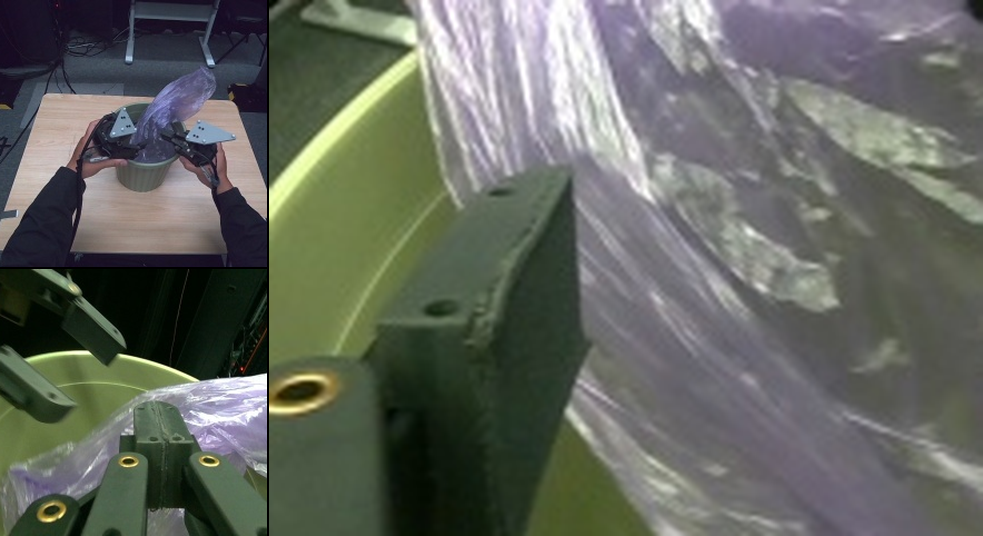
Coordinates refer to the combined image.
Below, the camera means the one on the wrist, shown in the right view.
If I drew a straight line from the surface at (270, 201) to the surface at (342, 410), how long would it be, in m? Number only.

0.137

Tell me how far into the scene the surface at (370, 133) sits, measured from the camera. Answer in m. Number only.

0.206

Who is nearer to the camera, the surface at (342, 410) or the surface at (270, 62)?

surface at (342, 410)

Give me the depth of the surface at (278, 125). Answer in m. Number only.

1.882

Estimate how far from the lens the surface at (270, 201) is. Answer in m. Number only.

0.195

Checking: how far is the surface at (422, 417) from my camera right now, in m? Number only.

0.077

